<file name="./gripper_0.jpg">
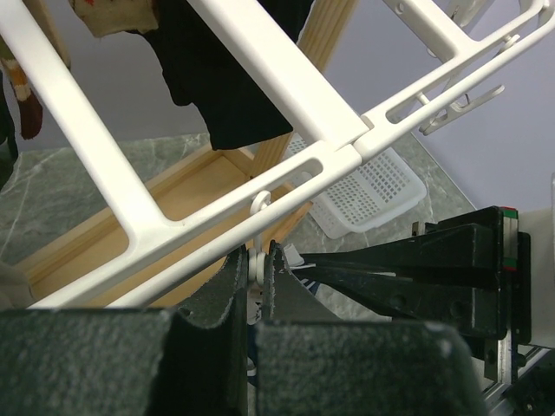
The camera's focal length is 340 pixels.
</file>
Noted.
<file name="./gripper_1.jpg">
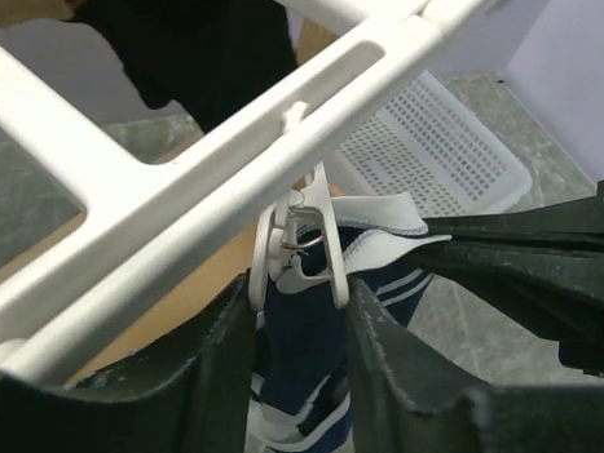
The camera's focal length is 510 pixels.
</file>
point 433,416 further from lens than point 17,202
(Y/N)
N
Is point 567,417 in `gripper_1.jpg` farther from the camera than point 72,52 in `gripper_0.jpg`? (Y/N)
N
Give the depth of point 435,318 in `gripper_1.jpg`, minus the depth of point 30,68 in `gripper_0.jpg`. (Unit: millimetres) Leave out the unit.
526
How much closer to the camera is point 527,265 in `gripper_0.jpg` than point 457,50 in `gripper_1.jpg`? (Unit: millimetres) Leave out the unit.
806
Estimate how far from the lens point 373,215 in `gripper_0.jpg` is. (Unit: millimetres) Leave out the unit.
773
